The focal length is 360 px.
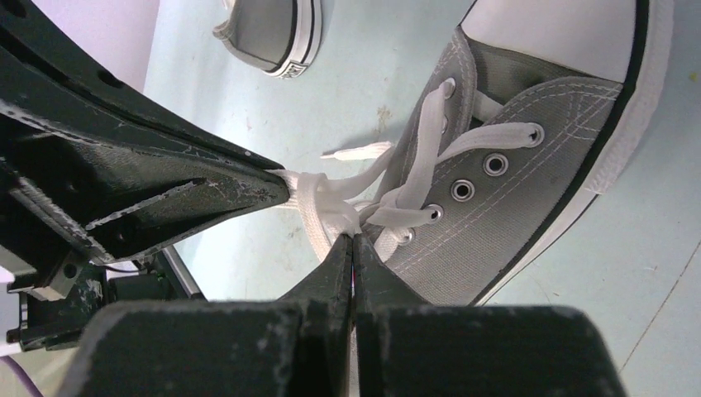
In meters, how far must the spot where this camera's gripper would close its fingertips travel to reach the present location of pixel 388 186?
0.035

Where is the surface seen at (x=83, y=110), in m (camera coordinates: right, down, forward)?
(-0.093, -0.031, 0.121)

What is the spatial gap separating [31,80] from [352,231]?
12.0 centimetres

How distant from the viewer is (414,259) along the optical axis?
0.535 ft

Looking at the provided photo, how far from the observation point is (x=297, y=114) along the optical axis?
301 mm

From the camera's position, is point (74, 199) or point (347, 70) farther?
point (347, 70)

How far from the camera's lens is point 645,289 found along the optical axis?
14.3 centimetres

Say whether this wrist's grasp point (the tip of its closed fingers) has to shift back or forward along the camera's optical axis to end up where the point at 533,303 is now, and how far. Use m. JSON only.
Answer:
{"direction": "forward", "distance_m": 0.022}

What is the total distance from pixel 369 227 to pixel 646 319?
11.9 centimetres

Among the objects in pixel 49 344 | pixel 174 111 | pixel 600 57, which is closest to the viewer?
pixel 600 57

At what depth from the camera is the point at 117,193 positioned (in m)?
0.145

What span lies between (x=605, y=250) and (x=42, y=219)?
0.750ft

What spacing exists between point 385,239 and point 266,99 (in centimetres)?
22.8

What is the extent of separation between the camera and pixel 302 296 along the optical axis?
0.083 meters

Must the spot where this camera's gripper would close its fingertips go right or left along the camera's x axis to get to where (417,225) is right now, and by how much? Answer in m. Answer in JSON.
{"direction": "right", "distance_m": 0.028}

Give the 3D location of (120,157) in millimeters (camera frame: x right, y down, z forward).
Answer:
(-88, -16, 134)

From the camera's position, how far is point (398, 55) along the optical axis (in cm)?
23.1

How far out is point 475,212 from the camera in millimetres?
149

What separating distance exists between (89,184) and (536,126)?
17.5 centimetres

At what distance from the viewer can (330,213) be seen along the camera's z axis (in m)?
0.149

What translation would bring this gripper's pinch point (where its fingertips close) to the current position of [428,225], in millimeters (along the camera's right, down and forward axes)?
(34, -6, 7)

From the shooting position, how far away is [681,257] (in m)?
0.136

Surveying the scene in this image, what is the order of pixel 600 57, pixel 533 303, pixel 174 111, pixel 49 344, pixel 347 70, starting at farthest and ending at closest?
pixel 174 111 → pixel 49 344 → pixel 347 70 → pixel 533 303 → pixel 600 57

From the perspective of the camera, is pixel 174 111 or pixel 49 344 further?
pixel 174 111

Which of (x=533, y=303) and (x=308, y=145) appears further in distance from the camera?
(x=308, y=145)

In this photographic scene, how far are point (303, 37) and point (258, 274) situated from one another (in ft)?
0.690

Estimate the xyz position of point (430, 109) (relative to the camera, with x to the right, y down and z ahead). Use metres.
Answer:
(0.032, -0.038, 0.151)
